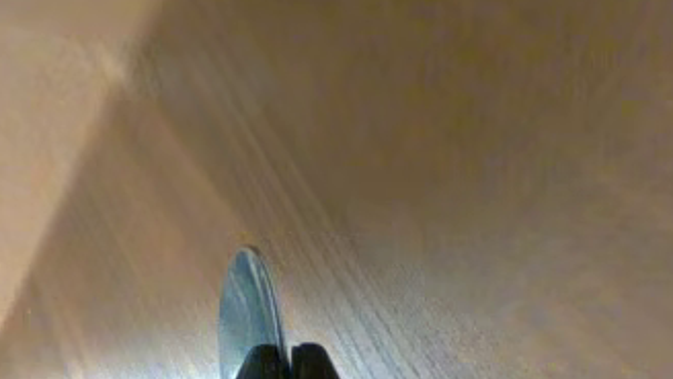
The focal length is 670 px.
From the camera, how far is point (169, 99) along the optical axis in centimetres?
45.8

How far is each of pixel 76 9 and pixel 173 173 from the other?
134mm

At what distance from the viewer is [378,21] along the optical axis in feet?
1.126

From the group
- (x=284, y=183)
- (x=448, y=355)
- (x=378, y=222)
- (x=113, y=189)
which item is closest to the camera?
(x=448, y=355)

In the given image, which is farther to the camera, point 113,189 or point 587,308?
point 113,189

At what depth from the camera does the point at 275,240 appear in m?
0.379

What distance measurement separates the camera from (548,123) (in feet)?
0.922

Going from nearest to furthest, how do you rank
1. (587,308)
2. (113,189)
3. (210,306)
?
(587,308) < (210,306) < (113,189)

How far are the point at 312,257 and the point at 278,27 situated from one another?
0.138 meters

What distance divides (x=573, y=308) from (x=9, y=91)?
1.278 feet

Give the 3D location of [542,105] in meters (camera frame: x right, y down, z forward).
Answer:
(0.086, -0.036, 0.284)

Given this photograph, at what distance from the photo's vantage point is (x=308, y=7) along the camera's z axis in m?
0.376

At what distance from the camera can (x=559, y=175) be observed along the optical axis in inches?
10.91

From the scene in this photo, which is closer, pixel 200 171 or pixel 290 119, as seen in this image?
pixel 290 119

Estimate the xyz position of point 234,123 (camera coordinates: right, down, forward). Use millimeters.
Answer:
(-64, -41, 410)

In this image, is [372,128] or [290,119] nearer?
[372,128]

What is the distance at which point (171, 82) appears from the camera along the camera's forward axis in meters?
0.458

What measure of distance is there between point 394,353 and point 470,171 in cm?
9.4

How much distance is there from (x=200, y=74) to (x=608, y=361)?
0.975 ft

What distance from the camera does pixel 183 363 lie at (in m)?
0.424

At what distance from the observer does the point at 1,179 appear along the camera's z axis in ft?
1.633

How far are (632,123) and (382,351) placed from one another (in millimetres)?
153

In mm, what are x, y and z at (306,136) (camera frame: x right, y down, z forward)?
(-17, -30, 370)
